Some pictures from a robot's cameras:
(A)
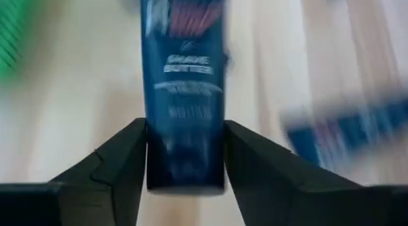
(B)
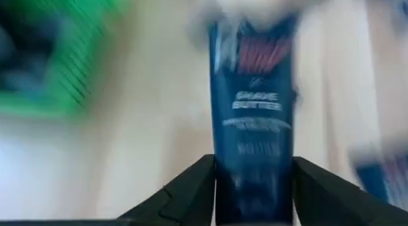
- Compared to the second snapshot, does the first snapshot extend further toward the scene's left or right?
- right
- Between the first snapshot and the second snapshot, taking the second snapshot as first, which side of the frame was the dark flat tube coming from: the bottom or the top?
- the bottom
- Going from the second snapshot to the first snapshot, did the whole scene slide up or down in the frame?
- up
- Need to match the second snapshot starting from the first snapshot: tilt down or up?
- up
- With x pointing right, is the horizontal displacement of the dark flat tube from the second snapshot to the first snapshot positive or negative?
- negative
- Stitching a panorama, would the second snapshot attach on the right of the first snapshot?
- no
